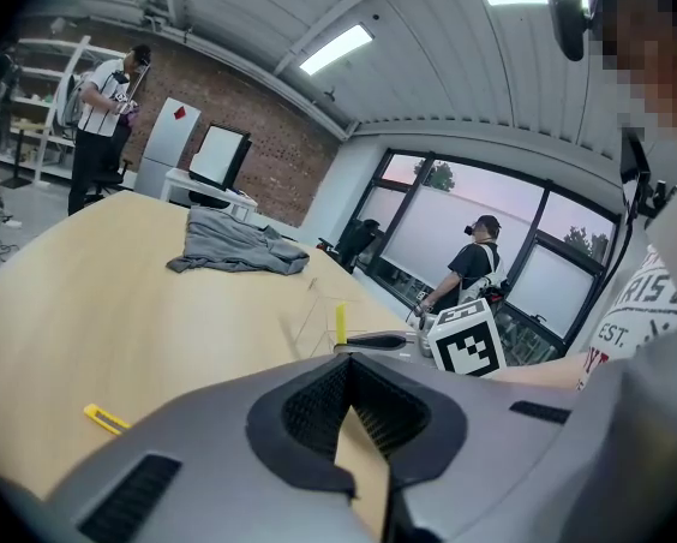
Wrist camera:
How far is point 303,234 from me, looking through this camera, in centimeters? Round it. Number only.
397
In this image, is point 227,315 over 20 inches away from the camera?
nope
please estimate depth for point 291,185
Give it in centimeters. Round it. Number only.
351
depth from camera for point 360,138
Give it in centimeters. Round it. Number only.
318
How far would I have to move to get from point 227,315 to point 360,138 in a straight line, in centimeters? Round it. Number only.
407
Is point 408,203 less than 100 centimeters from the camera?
nope
